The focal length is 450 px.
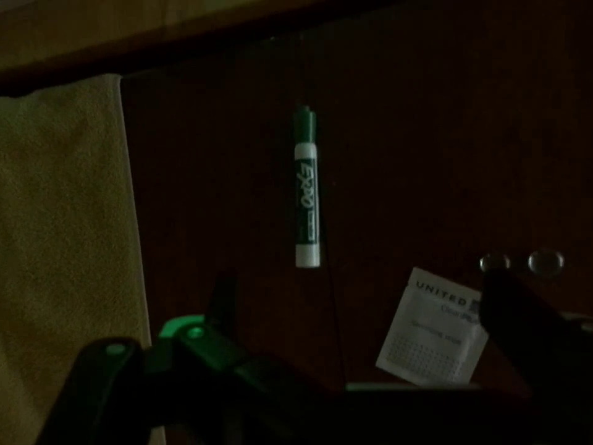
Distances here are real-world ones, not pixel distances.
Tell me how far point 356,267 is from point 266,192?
0.308 ft

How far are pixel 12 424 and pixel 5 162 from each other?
0.823 feet

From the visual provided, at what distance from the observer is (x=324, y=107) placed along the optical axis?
0.354 m

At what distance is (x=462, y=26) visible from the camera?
0.325 m

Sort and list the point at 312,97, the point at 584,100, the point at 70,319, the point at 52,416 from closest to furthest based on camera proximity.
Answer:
1. the point at 52,416
2. the point at 584,100
3. the point at 312,97
4. the point at 70,319

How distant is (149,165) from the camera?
400 mm

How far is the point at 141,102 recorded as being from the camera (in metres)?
0.399

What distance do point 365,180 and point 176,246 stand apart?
17.3 centimetres

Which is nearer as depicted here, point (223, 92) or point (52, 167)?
point (223, 92)

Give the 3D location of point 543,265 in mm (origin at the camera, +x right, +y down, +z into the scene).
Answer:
(168, 29, 315)

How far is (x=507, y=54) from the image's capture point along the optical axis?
318 millimetres

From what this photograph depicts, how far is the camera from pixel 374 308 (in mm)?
347

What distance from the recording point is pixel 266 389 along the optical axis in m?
0.086

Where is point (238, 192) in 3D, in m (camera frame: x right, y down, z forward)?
(-0.049, -0.025, 0.378)

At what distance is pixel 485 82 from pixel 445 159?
58mm

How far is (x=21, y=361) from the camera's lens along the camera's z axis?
42.7 cm

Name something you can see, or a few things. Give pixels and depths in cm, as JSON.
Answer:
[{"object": "green-capped marker", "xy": [307, 194], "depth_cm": 34.9}, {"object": "dark table", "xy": [225, 204], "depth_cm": 38.1}, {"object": "tan towel", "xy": [21, 217], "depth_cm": 42.6}, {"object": "white packet", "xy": [429, 334], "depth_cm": 33.4}]
